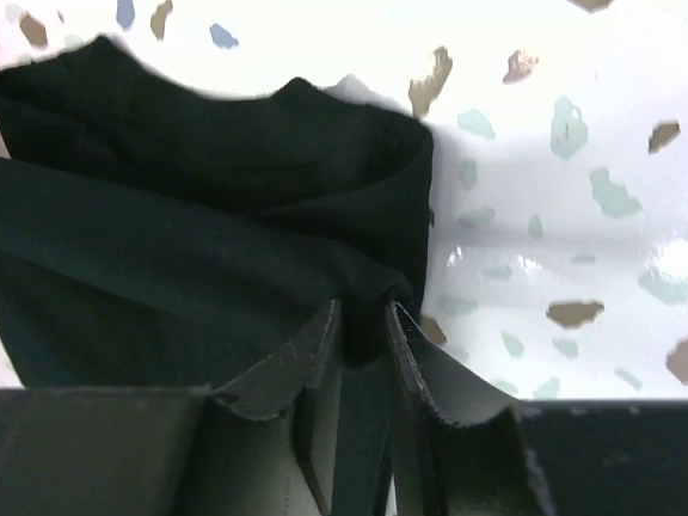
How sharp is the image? Slightly blurry
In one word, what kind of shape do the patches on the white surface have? Irregular
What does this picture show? A dark gripper is pinching a folded dark green or black cloth on a shiny white surface with speckled brown, green and blue patches.
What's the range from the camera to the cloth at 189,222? ~18.4 cm.
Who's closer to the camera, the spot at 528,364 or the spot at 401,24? The spot at 401,24.
